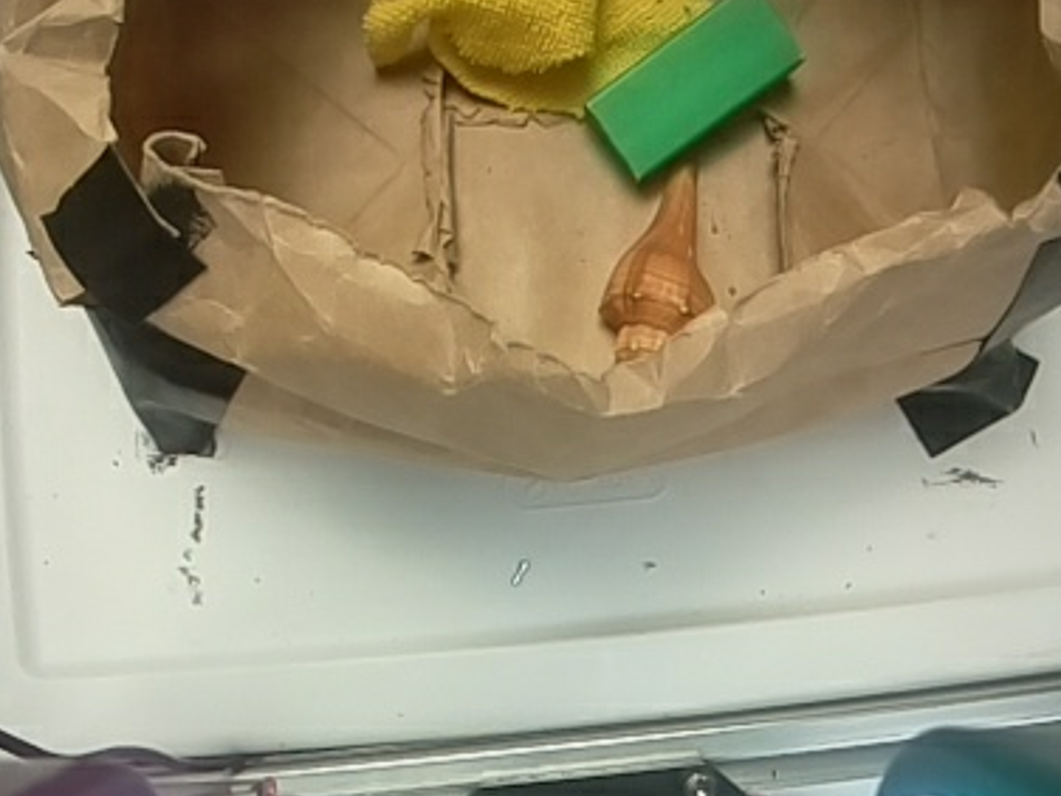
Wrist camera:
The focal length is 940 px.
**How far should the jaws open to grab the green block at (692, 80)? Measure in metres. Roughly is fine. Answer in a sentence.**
The green block at (692, 80) has a width of 0.03 metres.

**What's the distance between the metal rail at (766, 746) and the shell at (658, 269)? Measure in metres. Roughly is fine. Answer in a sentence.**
The metal rail at (766, 746) and the shell at (658, 269) sit about 0.14 metres from each other.

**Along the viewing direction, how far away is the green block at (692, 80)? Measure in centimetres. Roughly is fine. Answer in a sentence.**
Along the camera's viewing axis, the green block at (692, 80) is 27 centimetres out.

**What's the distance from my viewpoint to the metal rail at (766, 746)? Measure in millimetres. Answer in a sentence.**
The distance from the camera to the metal rail at (766, 746) is 275 millimetres.

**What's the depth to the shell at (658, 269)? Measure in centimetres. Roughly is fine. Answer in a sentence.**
Seen from the camera, the shell at (658, 269) lies at a depth of 26 centimetres.

